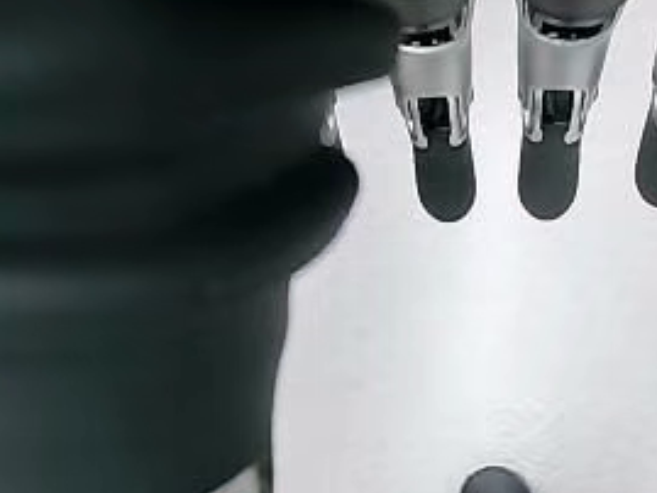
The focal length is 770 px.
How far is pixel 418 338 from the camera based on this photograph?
2.035ft

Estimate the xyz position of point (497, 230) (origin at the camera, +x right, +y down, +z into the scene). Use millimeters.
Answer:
(137, -14, 633)

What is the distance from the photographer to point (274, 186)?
66 millimetres

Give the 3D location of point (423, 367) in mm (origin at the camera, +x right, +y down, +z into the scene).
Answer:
(75, 95, 612)

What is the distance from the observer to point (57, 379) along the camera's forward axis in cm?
6.3

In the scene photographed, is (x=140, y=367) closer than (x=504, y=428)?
Yes

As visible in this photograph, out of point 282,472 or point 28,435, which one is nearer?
point 28,435

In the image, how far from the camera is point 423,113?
0.17 meters

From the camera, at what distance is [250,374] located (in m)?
0.07

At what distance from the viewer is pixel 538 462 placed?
566mm

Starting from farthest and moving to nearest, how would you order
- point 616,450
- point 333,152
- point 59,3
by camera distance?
point 616,450 > point 333,152 > point 59,3

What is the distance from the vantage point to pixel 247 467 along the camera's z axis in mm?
77

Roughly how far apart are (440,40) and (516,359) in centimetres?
48.1

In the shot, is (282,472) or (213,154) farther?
(282,472)

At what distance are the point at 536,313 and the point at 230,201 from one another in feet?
1.87

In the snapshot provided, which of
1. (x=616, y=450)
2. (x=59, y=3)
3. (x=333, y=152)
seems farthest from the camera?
(x=616, y=450)

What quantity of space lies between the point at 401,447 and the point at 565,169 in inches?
17.33

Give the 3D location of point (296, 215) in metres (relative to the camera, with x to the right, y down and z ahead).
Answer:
(-0.002, -0.002, 0.066)

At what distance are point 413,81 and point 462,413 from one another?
0.47 metres

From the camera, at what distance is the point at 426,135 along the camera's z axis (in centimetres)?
17.6

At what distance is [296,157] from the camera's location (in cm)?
6.7

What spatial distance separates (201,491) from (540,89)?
0.13 meters

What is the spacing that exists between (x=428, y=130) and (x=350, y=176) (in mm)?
104
